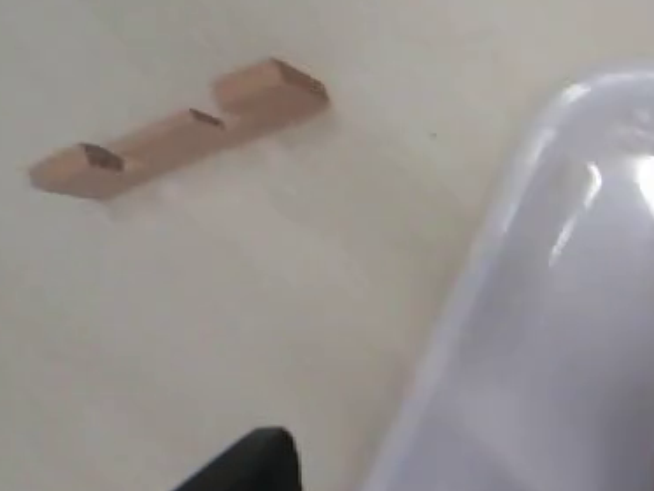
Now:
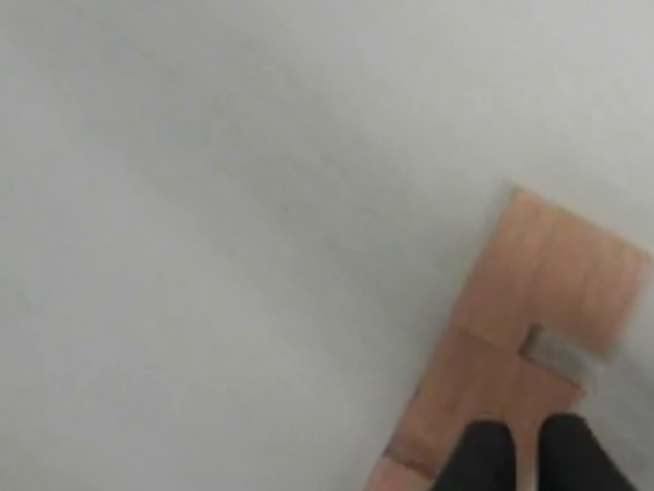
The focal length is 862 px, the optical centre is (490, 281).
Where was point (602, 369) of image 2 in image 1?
[293, 159]
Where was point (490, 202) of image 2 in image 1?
[227, 63]
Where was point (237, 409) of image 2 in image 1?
[87, 206]
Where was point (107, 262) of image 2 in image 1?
[18, 122]
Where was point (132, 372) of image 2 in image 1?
[30, 188]
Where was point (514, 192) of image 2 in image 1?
[240, 55]
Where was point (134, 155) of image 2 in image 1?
[34, 56]
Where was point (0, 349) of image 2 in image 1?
out of view
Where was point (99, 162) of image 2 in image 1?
[16, 62]
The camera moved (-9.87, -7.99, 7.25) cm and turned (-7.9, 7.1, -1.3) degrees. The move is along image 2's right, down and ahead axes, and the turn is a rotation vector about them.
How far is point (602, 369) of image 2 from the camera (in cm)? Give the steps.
Same point in image 1: (293, 159)
Lens distortion: small
Corrected for the turn = (293, 159) rotated by (7.9, -7.1, 1.3) degrees = (173, 21)
Parallax in x = 173 - 602 = -429 px
Pixels from centre = 173 - 490 = -317 px
Depth = (focal length * move right - pixels from centre * move ahead) / parallax = (862 * (-9.87) - (-317) * 7.25) / (-429) = (-8507.94 - (-2298.25)) / (-429) = -6209.69 / (-429) = 14.5 cm
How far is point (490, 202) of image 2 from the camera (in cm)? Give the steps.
Same point in image 1: (227, 63)
Lens distortion: small
Corrected for the turn = (227, 63) rotated by (7.9, -7.1, 1.3) degrees = (96, -91)
Parallax in x = 96 - 490 = -394 px
Pixels from centre = 96 - 490 = -394 px
Depth = (focal length * move right - pixels from centre * move ahead) / parallax = (862 * (-9.87) - (-394) * 7.25) / (-394) = (-8507.94 - (-2856.5)) / (-394) = -5651.44 / (-394) = 14.3 cm
